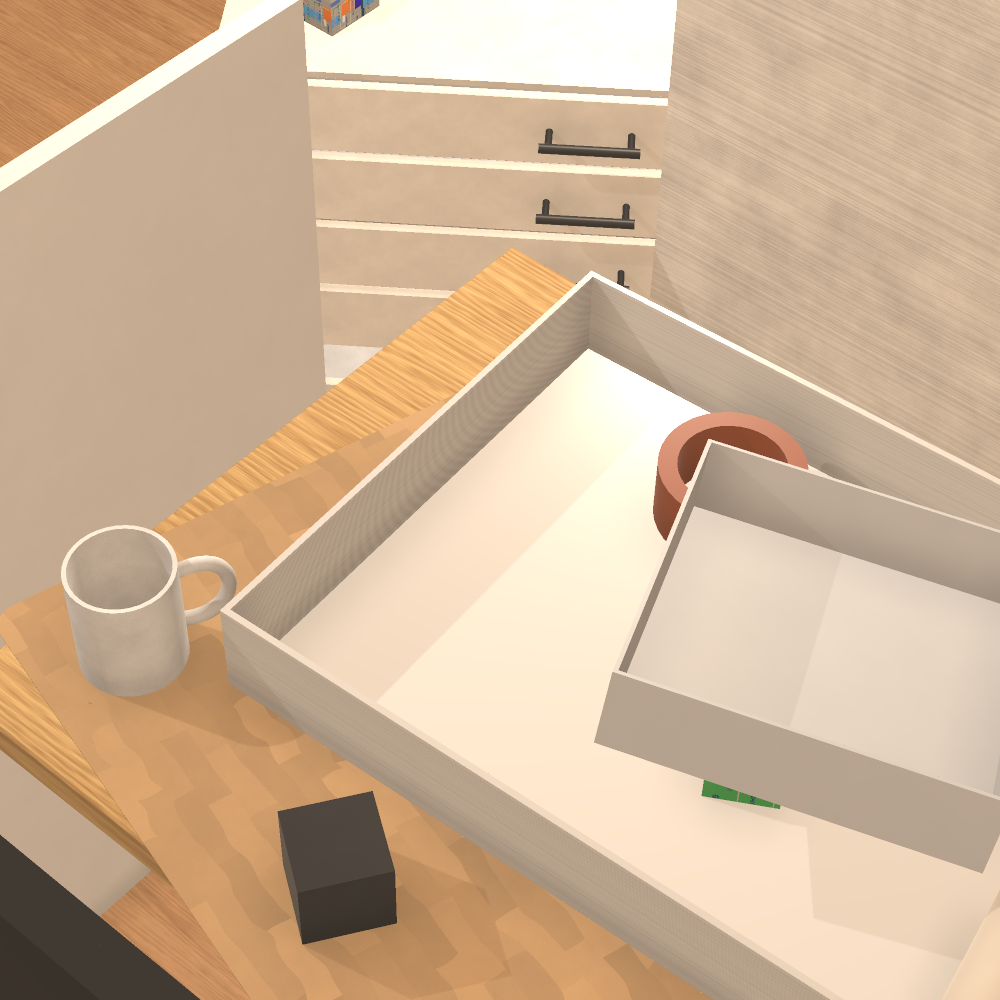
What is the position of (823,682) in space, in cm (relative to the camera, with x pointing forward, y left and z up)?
(133.9, -19.8, -11.2)

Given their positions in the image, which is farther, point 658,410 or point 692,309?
point 692,309

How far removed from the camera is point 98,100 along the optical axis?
310.2cm

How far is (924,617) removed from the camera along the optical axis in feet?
4.604

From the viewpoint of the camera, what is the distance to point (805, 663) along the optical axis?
4.429 feet

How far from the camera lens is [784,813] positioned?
135.8 centimetres

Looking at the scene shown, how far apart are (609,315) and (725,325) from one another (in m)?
0.366

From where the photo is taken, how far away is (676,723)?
1243 mm

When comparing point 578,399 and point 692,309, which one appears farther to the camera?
point 692,309

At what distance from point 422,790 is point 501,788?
8.0 centimetres

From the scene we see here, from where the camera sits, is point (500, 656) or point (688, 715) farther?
point (500, 656)

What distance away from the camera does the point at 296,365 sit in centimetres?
198.8

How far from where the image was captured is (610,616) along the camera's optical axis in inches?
57.51

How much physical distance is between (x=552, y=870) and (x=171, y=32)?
2.176 metres

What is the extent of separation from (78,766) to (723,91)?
77.6 cm

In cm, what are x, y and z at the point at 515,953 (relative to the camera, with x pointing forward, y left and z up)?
(129.2, -0.9, -26.8)

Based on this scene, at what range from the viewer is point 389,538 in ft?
4.933

